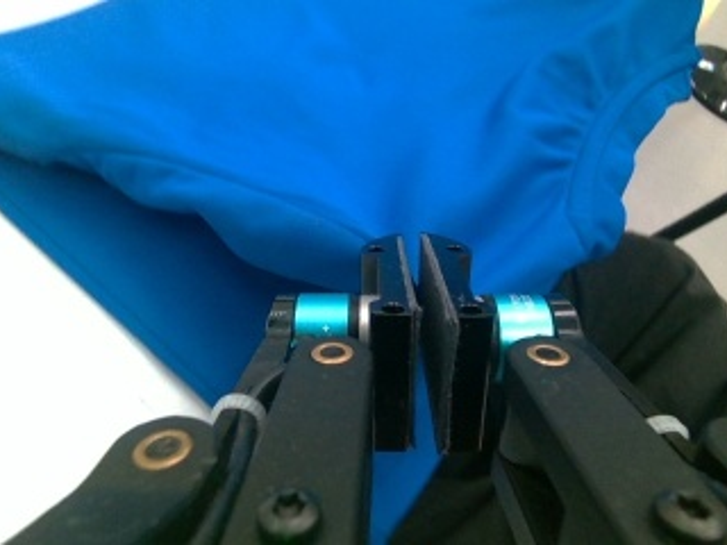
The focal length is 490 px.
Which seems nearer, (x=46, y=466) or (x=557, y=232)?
(x=46, y=466)

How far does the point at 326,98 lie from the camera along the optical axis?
0.670 ft

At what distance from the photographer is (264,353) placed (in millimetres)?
82

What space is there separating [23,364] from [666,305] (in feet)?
1.07

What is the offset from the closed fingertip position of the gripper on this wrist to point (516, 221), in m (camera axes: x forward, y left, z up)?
(0.055, -0.041, 0.019)

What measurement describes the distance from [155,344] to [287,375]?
90 millimetres

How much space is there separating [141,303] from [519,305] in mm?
116

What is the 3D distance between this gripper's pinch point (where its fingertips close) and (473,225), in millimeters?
62

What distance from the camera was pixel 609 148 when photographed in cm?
18.8

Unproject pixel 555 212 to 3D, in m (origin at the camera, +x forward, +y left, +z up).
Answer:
(0.167, -0.065, 0.020)

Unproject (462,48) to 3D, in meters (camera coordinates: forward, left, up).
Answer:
(0.227, -0.046, 0.104)

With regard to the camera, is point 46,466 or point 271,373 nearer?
point 271,373

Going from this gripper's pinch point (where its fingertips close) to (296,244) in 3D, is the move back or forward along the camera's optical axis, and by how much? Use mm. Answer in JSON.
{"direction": "forward", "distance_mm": 39}

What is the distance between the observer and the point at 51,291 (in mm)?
150

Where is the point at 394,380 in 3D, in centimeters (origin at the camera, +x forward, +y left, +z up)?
(8.6, -0.5, -1.9)

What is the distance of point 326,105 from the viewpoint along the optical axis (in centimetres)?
20.2

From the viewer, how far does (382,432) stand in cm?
8.8

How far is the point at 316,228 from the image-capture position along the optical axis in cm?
14.9

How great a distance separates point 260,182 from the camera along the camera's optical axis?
169 mm

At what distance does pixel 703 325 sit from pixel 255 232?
0.28 m

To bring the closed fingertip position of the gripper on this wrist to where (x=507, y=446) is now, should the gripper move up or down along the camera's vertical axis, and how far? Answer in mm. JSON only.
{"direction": "down", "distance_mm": 25}

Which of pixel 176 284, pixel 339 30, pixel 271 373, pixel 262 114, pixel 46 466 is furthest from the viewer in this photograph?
pixel 339 30

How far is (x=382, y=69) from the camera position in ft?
0.72

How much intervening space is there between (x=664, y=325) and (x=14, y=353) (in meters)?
0.32

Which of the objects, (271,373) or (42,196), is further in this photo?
(42,196)

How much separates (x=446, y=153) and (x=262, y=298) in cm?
8.7

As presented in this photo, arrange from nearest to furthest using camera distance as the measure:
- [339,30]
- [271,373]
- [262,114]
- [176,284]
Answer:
[271,373] < [176,284] < [262,114] < [339,30]
